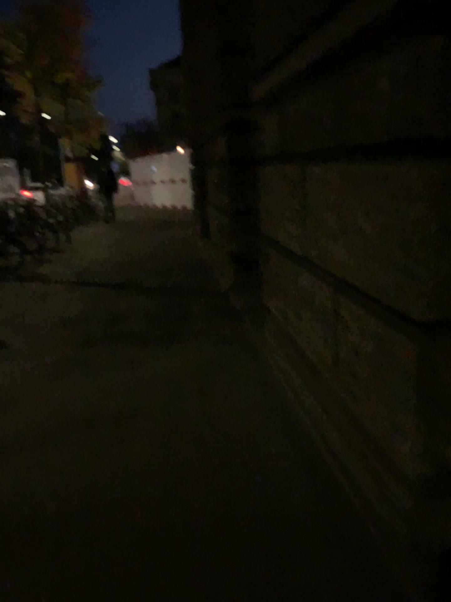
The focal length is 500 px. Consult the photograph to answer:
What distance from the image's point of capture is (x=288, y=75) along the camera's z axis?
246 cm

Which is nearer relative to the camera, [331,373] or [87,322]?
[331,373]

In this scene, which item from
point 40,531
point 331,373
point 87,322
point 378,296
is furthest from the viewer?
point 87,322

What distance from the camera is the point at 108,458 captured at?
241 centimetres

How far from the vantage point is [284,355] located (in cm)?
315

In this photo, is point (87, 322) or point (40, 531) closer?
point (40, 531)

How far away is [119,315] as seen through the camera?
16.0 feet

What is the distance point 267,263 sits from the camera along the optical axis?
3.40 meters

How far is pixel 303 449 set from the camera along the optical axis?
7.76 ft

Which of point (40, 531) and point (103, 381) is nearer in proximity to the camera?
point (40, 531)

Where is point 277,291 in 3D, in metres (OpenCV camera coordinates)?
(0.33, -0.02, 3.18)

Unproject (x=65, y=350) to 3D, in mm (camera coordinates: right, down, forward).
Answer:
(-1258, 444, 3992)

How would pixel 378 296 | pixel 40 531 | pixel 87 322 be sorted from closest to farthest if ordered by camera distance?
pixel 378 296, pixel 40 531, pixel 87 322

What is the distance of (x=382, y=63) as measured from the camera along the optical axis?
1487 millimetres

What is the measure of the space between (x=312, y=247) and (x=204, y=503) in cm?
122

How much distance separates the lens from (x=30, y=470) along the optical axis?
2371 mm

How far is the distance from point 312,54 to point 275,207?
1109 millimetres

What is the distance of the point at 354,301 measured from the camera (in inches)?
74.6

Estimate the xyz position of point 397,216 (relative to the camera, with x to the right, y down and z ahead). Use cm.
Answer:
(51, -23, 150)

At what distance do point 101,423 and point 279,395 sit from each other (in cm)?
102

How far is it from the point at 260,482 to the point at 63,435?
1138 mm

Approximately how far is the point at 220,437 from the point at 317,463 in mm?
509

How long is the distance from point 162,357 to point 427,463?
2356mm
